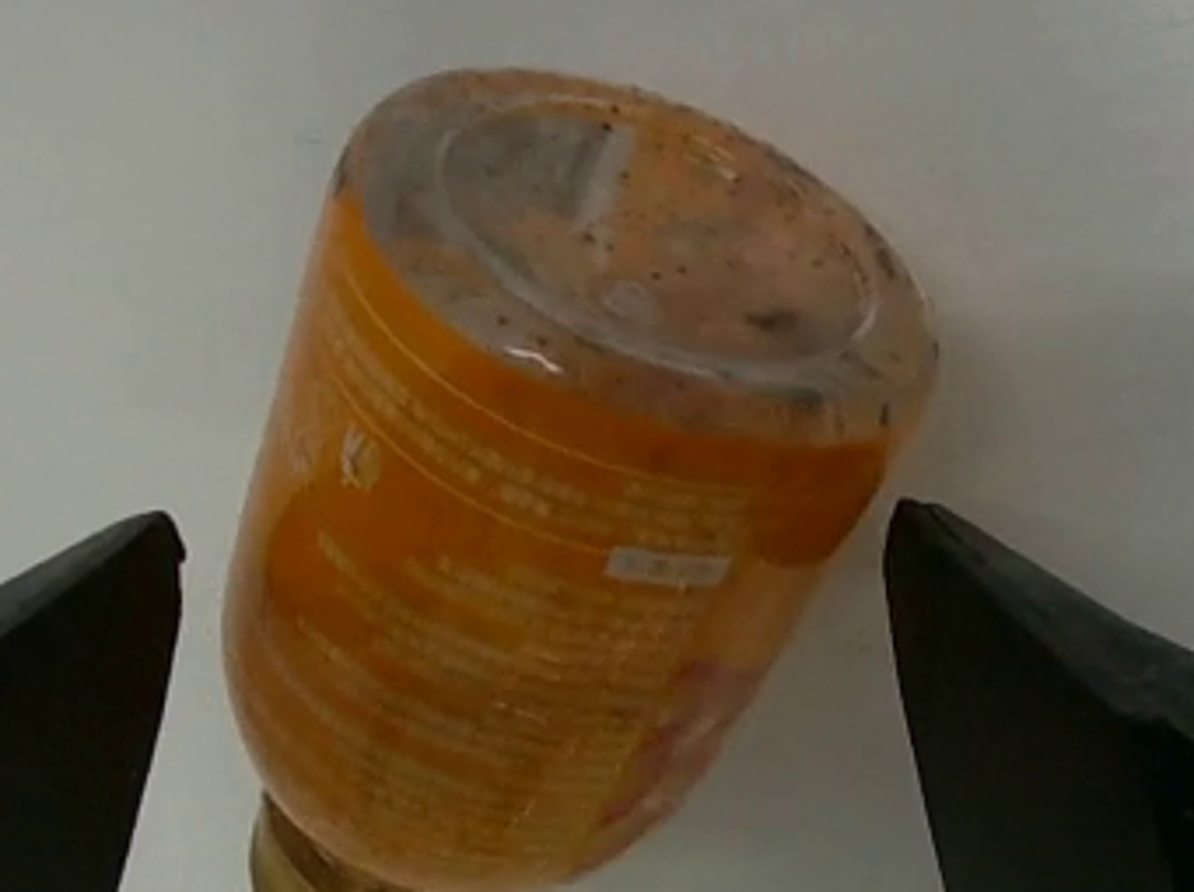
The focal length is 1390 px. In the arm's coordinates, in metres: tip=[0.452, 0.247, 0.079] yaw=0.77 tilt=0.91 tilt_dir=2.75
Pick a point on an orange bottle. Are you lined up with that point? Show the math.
Orange bottle: at (611, 372)
Going straight down, the gripper lands at: (532, 541)
Gap right in the image ≈ 0.021 m
Gap up in the image ≈ 0.020 m
Image right, in the arm's axes = (cos(yaw), sin(yaw)) = (cos(0.77), sin(0.77)) = (0.718, 0.696)
Image up, in the arm's axes = (-sin(yaw), cos(yaw)) = (-0.696, 0.718)
Move = gap right * image right + gap up * image up = 0.021 * (0.718, 0.696) + 0.020 * (-0.696, 0.718) = (0.001, 0.029) m
New position = tip + move = (0.452, 0.247) + (0.001, 0.029) = (0.453, 0.276) m
Length of the move = sqrt(0.001^2 + 0.029^2) = 0.029 m
Lined up (within 0.02 m)? 0.029 >= 0.02, so no
